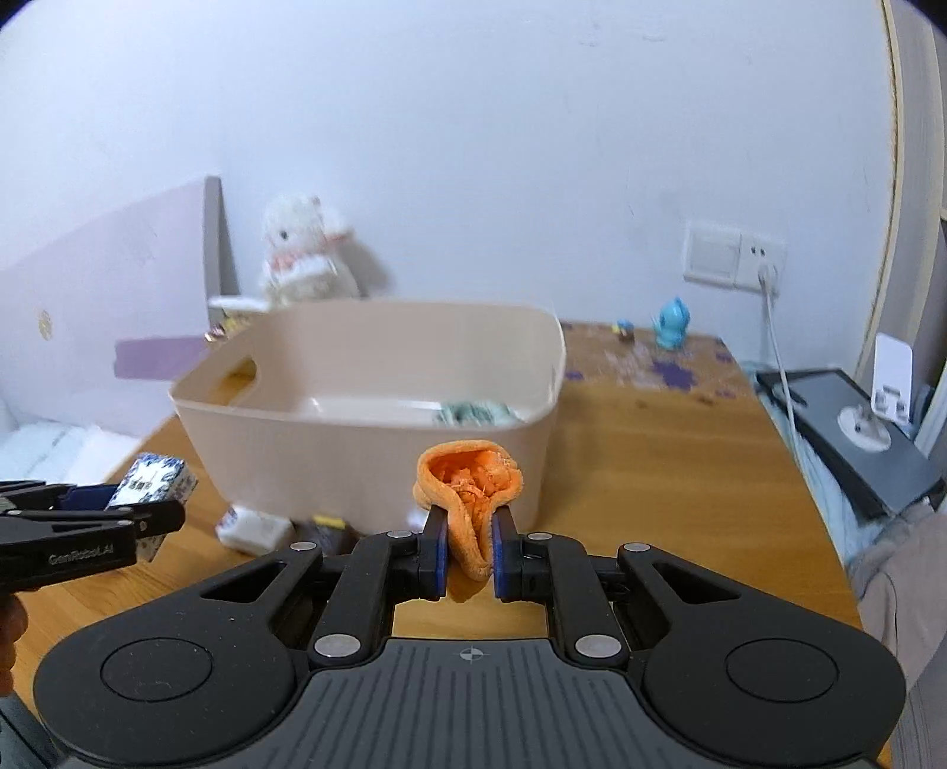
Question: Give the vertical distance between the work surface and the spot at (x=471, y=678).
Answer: about 19.3 cm

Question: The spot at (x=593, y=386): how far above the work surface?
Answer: about 0.0 cm

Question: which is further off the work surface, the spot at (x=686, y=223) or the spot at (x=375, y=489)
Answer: the spot at (x=686, y=223)

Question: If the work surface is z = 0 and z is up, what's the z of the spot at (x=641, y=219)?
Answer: about 16.8 cm

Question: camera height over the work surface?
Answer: about 25.0 cm

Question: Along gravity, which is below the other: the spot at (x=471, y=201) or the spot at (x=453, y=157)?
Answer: the spot at (x=471, y=201)

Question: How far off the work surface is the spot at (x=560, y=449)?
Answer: about 0.0 cm

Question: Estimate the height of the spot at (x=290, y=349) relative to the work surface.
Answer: about 7.3 cm

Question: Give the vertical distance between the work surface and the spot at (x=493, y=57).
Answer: about 40.7 cm

